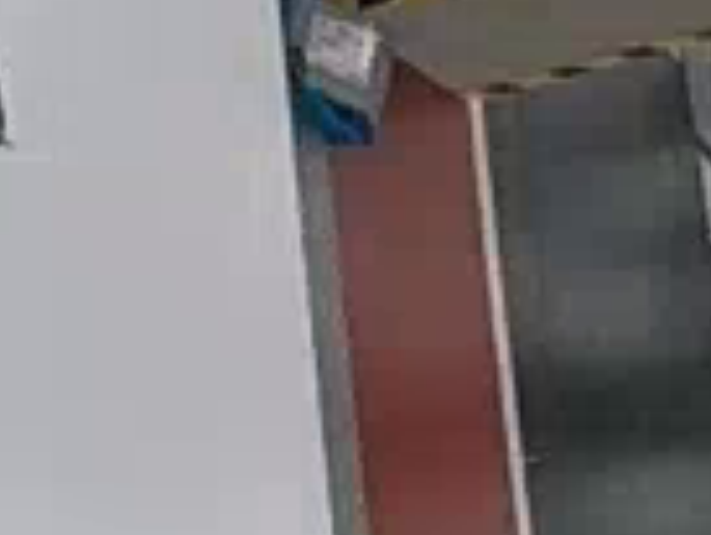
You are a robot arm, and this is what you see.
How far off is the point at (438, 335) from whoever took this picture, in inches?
107.5 inches

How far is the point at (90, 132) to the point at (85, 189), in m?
0.023 meters

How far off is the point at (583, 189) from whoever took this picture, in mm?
4202 millimeters

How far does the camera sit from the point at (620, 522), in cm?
390.2 centimeters

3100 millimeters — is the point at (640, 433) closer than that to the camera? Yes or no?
No

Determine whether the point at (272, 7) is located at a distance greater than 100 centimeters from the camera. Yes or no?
No

